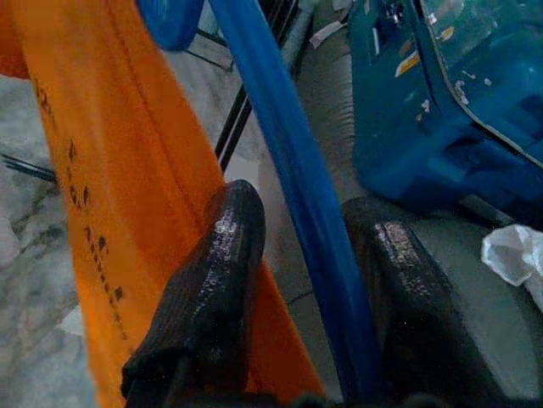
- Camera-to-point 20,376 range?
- 602 millimetres
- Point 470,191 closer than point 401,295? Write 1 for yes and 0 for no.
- 0
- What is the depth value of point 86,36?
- 131 millimetres
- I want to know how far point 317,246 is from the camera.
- 69 millimetres
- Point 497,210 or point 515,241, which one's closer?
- point 515,241
